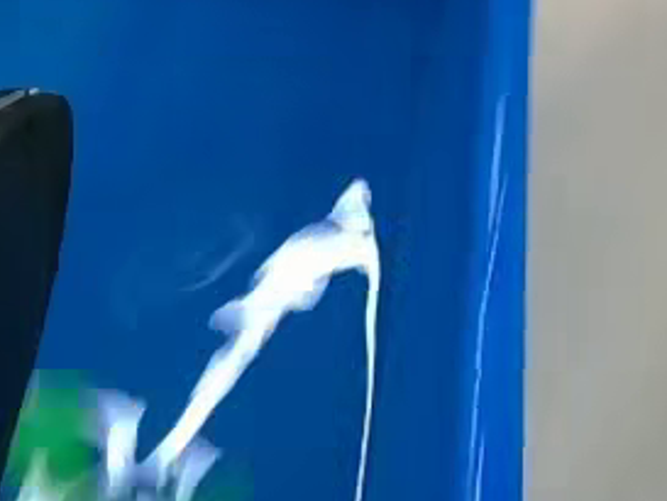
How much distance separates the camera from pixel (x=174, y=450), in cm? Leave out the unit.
20.0
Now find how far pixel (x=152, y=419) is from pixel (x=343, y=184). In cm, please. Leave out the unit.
7.9
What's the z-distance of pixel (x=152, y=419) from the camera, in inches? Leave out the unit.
8.0
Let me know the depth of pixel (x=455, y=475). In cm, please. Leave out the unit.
15.7
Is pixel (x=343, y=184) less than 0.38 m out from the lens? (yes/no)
Yes.
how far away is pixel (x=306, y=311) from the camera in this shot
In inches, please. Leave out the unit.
8.8
